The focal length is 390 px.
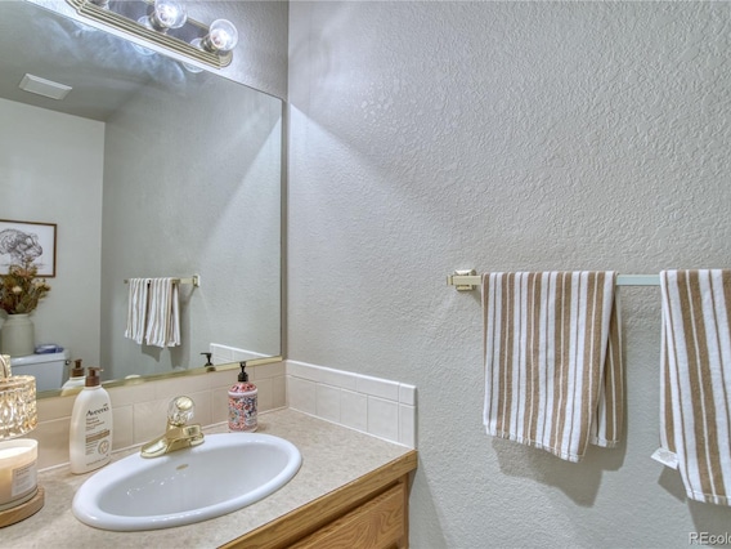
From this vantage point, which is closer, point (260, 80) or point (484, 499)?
point (484, 499)

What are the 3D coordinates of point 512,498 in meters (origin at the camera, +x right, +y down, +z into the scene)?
(0.33, 0.50, 0.88)

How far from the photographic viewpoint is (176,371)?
1162 millimetres

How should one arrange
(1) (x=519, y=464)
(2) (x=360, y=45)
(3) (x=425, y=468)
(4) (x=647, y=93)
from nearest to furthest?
1. (4) (x=647, y=93)
2. (1) (x=519, y=464)
3. (3) (x=425, y=468)
4. (2) (x=360, y=45)

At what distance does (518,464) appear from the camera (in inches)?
34.2

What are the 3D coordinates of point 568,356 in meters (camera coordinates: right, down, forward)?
(0.40, 0.16, 0.77)

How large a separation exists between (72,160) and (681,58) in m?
1.37

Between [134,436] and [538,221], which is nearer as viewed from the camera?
[538,221]

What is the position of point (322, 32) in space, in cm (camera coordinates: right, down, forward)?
(-15, -85, 135)

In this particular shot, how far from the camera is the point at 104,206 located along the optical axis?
3.45 ft

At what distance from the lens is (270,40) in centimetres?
143

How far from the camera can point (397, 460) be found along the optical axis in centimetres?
99

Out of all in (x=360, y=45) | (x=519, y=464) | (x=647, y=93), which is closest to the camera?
(x=647, y=93)

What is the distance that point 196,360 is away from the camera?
1237mm

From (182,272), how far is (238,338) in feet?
0.96

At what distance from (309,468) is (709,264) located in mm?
910

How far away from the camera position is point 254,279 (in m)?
1.40

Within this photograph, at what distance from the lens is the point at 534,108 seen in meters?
0.87

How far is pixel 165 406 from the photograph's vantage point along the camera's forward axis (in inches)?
43.7

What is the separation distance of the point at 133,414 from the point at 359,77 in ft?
3.91

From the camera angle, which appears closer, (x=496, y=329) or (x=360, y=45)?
(x=496, y=329)

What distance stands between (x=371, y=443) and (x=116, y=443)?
0.68m

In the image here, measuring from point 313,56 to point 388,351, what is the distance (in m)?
1.07
